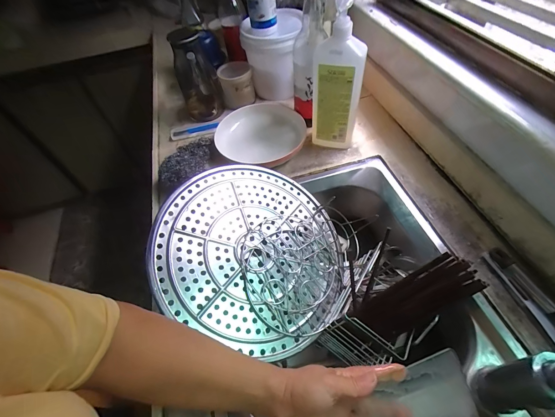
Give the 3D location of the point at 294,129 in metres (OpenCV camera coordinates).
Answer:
(0.038, -0.179, 0.631)

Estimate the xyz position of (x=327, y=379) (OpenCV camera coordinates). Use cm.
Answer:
(5.5, 19.0, 31.0)

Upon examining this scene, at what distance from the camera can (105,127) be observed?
1.448 m

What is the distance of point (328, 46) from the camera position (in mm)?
462

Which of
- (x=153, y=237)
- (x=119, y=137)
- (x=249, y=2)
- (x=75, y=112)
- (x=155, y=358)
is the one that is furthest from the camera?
(x=119, y=137)

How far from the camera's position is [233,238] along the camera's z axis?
473 millimetres

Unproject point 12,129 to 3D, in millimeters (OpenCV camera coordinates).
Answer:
(-1320, -392, 1391)

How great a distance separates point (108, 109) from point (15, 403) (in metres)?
1.448

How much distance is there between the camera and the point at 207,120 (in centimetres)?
71.1

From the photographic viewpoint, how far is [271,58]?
2.118 ft

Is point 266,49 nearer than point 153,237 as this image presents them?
No

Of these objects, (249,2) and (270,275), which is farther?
(249,2)

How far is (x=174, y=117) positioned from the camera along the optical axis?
0.749 meters

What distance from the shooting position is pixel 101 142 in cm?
152.2

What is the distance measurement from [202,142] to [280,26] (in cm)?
33.0

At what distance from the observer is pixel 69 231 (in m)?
1.509

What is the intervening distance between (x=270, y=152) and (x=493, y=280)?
462 millimetres

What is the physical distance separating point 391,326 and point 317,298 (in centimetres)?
12.3

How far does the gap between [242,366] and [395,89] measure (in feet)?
2.044

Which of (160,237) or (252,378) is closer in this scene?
(252,378)

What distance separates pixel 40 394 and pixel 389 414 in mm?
346

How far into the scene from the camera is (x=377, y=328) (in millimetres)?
403

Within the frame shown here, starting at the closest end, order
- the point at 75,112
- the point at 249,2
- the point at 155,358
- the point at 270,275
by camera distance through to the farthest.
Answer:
the point at 155,358
the point at 270,275
the point at 249,2
the point at 75,112
